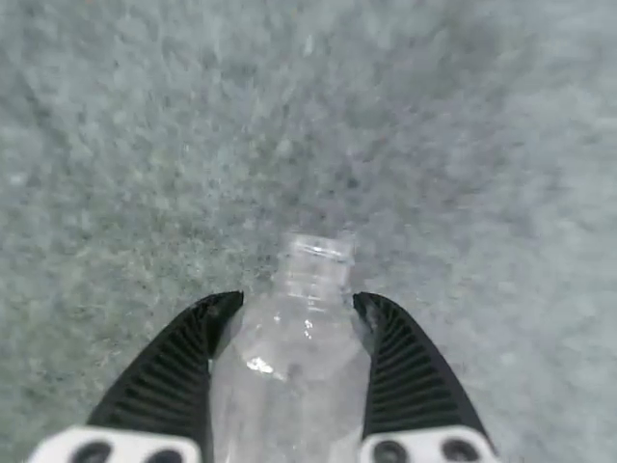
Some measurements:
Question: What is the distance between point (194,391) and point (252,122), measured point to point (mm)? Return JSON.
Answer: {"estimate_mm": 84}

Question: the depth at point (591,326) (mm)? Return JSON.
Answer: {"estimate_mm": 187}

Question: So how far away from us is point (18,357) in this picture (mm)? Return JSON.
Answer: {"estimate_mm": 140}

